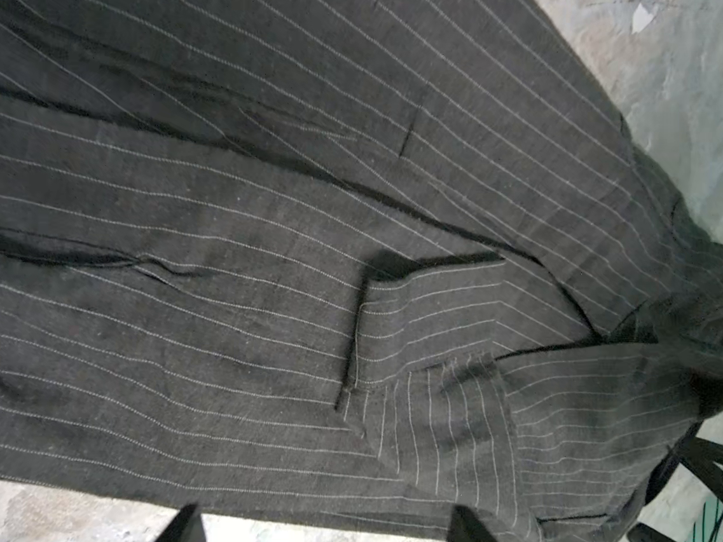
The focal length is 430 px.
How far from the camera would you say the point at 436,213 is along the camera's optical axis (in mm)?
226

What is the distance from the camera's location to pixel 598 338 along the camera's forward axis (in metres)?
0.309

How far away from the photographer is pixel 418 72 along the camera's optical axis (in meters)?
0.199

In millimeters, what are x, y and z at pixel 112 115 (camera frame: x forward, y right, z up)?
(141, -86, 50)

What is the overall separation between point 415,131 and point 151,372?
0.505ft

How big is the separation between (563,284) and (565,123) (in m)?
0.094

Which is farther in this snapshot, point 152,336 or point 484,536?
point 152,336

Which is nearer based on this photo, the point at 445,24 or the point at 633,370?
the point at 445,24

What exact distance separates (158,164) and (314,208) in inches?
2.55

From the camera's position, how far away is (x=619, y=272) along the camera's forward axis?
0.969 ft

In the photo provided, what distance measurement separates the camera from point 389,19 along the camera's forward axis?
7.24 inches

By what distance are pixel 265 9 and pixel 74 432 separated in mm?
169

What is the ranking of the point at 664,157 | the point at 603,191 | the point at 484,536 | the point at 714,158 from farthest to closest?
1. the point at 714,158
2. the point at 664,157
3. the point at 603,191
4. the point at 484,536

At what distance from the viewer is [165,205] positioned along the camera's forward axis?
0.154m

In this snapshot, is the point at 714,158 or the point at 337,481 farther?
the point at 714,158

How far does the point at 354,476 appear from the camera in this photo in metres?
0.247

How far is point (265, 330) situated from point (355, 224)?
0.061m

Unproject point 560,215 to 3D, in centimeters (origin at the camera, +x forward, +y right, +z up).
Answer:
(26.5, 11.6, 3.1)

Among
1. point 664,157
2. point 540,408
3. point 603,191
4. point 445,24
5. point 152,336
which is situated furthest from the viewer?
point 664,157

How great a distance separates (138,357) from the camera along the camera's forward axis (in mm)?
161

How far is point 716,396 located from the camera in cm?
35.8

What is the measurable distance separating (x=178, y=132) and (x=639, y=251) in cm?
29.0

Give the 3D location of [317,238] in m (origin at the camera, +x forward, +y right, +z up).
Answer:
(0.190, -0.020, 0.013)
